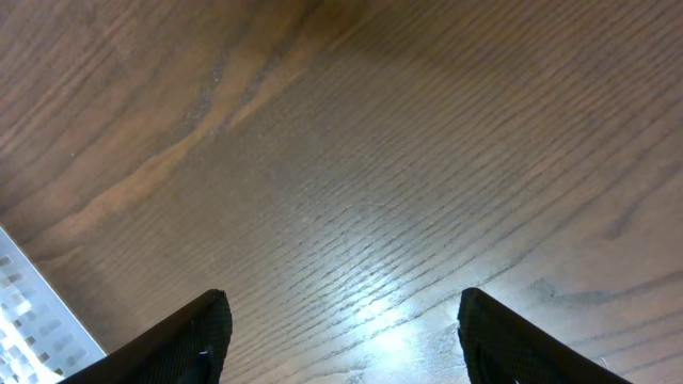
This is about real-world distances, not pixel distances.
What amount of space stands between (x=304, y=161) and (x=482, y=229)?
113mm

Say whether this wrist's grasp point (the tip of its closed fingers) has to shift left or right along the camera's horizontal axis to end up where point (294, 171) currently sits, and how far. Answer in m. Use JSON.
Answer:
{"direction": "left", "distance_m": 0.026}

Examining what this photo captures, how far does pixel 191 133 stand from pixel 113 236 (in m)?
0.094

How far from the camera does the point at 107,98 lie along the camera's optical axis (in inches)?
8.32

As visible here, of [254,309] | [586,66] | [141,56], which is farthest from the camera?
[254,309]

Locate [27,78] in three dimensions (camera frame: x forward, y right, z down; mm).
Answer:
(214, -194, -70)

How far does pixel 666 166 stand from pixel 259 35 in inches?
9.13

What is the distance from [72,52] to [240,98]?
0.355 feet

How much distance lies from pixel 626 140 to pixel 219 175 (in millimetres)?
231

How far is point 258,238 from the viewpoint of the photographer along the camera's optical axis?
0.222 meters

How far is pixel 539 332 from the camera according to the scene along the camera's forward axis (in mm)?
68

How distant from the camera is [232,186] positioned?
0.215 metres

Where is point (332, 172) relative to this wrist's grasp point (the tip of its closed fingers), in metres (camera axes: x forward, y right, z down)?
(0.111, -0.003, -0.046)

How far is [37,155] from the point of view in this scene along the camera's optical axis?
22.6 centimetres

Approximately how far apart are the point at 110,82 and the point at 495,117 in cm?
22.7

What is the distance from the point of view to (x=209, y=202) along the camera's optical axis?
22.0 centimetres

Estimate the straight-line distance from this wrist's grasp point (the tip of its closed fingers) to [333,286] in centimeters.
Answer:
13.2

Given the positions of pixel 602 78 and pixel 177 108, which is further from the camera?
pixel 177 108

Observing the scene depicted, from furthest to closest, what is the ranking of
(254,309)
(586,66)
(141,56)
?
(254,309) > (141,56) > (586,66)

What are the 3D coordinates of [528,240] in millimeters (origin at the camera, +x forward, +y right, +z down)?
(202, 112, 29)

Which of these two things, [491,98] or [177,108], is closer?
[491,98]

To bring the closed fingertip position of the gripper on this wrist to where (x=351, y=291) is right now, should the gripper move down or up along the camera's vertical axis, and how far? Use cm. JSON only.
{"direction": "down", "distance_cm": 3.0}

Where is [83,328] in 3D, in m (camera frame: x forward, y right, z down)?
(0.256, -0.190, 0.102)

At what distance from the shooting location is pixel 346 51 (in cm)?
18.9

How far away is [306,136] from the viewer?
7.97 inches

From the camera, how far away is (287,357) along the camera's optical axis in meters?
0.241

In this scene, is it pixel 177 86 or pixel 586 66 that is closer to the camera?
pixel 586 66
